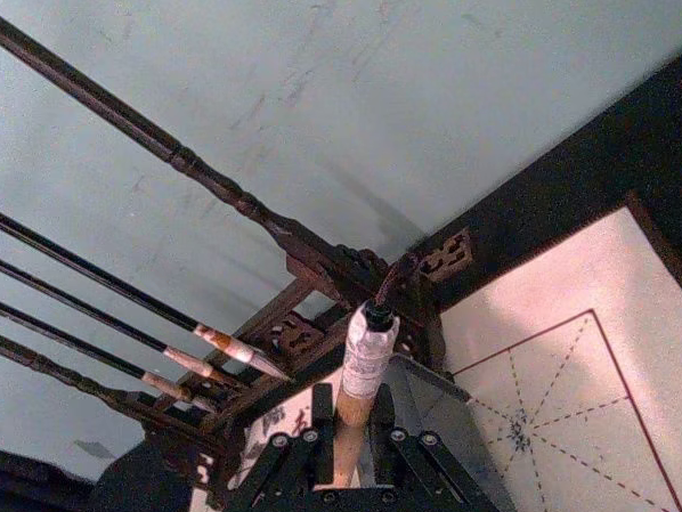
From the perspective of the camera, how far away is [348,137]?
1.119 ft

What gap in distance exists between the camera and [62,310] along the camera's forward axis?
1.672 ft

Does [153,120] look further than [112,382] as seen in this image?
No

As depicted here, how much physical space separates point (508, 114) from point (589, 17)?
2.85 inches

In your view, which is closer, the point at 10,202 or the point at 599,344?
the point at 599,344

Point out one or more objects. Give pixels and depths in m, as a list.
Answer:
- dark wooden brush rack (176, 157): 0.228 m
- teal wall (424, 72): 0.305 m

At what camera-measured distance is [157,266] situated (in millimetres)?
452

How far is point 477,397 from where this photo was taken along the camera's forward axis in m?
0.26

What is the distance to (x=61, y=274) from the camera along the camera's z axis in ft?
1.53

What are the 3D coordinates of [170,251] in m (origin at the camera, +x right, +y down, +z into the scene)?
(-0.168, -0.005, 0.437)

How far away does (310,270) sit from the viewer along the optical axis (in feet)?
0.88

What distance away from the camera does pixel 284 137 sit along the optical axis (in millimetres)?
344

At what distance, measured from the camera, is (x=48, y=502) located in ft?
2.70

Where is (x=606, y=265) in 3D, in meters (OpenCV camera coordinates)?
(0.141, 0.005, 0.240)

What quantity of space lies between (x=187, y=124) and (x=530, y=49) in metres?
0.25

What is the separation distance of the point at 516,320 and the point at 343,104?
0.19 m

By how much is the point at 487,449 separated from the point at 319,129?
240mm

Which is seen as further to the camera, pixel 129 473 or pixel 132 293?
pixel 129 473
